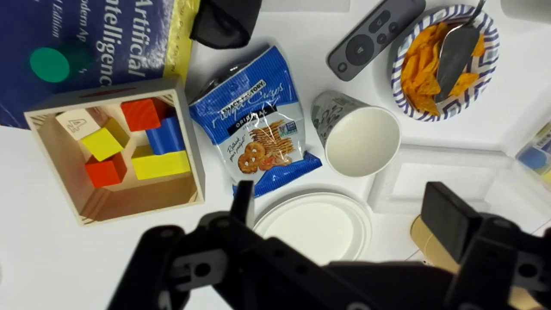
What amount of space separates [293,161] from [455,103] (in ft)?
0.792

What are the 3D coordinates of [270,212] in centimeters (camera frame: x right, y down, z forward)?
(-1.2, 8.7, 48.5)

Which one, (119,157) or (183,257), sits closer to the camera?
(183,257)

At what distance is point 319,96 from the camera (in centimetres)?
42.5

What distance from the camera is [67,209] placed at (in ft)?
1.408

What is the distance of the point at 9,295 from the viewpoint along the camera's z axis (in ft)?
1.558

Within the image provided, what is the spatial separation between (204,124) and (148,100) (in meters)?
0.087

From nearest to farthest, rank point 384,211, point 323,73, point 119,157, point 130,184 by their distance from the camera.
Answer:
point 119,157 < point 130,184 < point 323,73 < point 384,211

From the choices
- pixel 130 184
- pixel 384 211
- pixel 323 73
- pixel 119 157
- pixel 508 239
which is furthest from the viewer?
pixel 384 211

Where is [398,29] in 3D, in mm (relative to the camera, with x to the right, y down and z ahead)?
(154, -162, 402)

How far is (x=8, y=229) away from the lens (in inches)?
16.82

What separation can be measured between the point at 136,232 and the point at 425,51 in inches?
18.61

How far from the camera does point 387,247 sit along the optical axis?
1.955 ft

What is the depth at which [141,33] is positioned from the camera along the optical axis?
1.049 feet

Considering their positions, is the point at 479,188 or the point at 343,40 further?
the point at 479,188

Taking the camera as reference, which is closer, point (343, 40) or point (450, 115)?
point (343, 40)

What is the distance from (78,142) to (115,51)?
106 mm

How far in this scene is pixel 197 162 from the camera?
350 mm

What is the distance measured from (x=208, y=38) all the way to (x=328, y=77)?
0.170 m

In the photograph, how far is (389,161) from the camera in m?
0.363

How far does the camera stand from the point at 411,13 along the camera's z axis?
396 millimetres

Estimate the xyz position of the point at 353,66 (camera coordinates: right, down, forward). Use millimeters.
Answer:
(99, -117, 413)

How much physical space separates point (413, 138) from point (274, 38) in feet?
0.872
